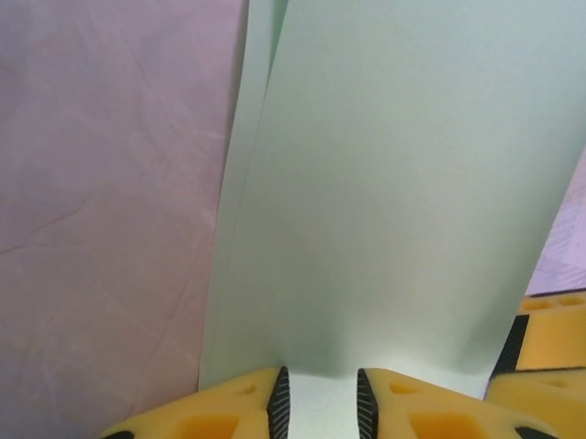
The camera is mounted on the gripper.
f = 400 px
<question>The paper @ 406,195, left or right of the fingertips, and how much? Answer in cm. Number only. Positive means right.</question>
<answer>+2.0</answer>
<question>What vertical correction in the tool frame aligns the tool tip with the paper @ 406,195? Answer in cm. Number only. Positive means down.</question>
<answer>-4.0</answer>
